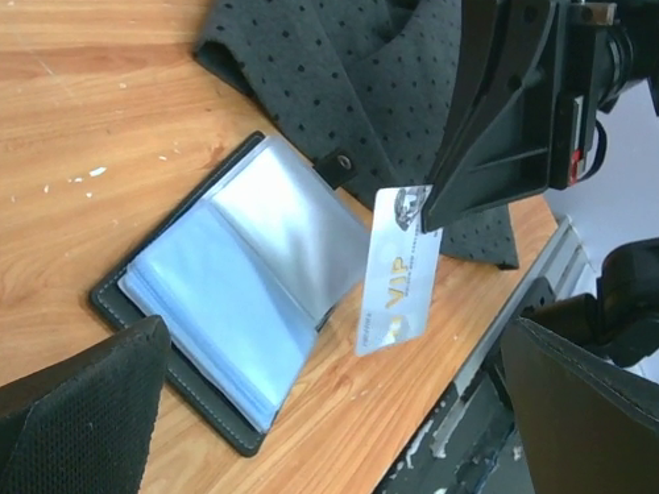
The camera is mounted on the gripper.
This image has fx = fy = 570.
Where along the depth axis is the surface at x=305, y=19, counting from the camera? A rough figure will do. Tell me briefly.
Depth: 369 mm.

Where along the depth axis is the surface at x=618, y=377, counting from the camera? A rough figure will do. Tell me briefly.
Depth: 101 mm.

Where along the depth axis is the surface at x=236, y=63, counting from the camera? A rough figure will do. Tell me briefly.
Depth: 348 mm.

Where along the depth axis is the surface at x=293, y=71, counting from the camera? A rough figure will do. Tell me briefly.
Depth: 368 mm.

Where along the depth axis is the surface at x=609, y=490, counting from the camera? A rough figure will do. Tell me briefly.
Depth: 89 mm.

Where along the depth axis is the surface at x=264, y=434, counting from the camera? A rough figure will do. Tell me briefly.
Depth: 265 mm.

distance from camera to the surface at x=121, y=228? A rough figure will do. Tell me briefly.
Looks like 256 mm.

